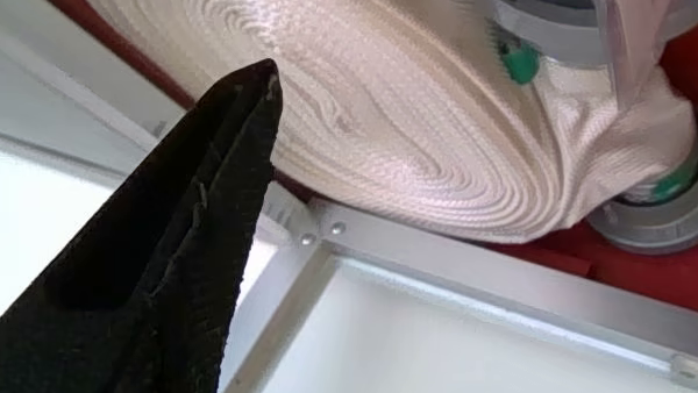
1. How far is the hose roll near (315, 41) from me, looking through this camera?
12.2 inches
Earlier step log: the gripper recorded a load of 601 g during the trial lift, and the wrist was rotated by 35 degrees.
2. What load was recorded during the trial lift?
601 g
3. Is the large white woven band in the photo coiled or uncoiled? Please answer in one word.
Coiled
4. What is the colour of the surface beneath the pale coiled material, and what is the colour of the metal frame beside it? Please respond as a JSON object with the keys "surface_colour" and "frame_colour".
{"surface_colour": "red", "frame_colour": "silver"}
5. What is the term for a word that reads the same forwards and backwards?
A palindrome
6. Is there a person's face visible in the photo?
No, there is no person's face visible in the photo.
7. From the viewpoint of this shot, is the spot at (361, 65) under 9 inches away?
no
